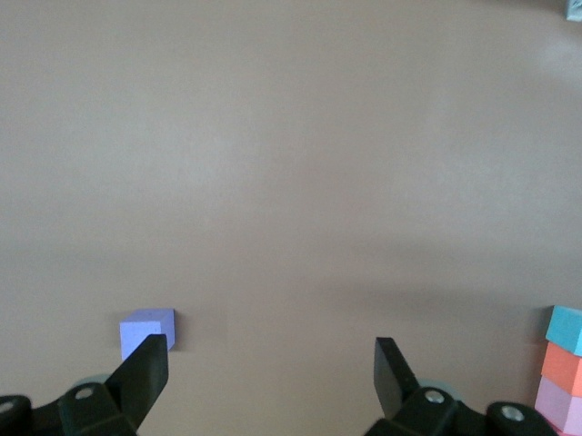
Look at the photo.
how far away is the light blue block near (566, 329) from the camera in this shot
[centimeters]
It's roughly 54.8 centimeters from the lens.
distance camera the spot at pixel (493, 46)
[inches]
The camera is 21.5 inches from the spot at pixel (493, 46).
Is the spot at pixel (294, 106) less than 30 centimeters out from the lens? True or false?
false
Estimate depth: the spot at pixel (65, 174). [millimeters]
It's 563 millimeters away.
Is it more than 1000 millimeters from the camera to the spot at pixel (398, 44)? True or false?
false
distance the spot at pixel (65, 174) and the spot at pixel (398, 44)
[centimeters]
That's roughly 56.9 centimeters.
